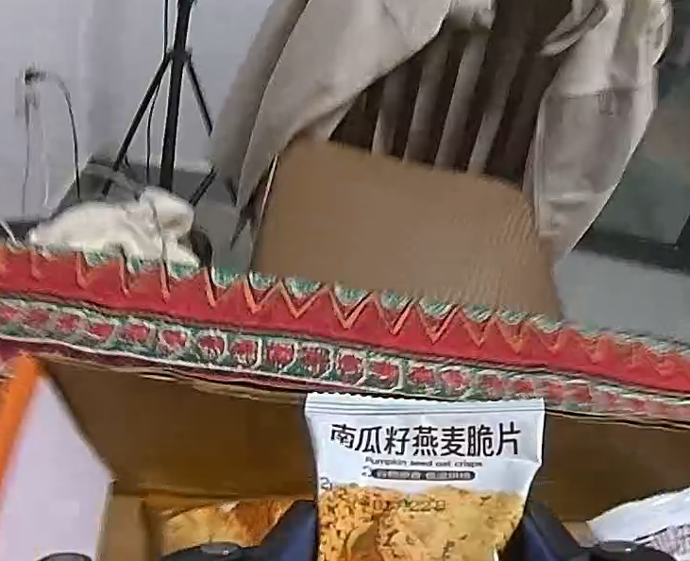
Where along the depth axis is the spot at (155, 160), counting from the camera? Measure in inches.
61.4 in
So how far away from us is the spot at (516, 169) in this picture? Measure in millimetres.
1029 mm
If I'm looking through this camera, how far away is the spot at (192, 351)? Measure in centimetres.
32.9 cm
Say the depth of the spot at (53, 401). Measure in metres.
0.218 m
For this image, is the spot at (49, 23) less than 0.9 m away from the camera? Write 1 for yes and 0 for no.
0
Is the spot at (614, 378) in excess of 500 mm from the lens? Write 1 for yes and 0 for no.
0
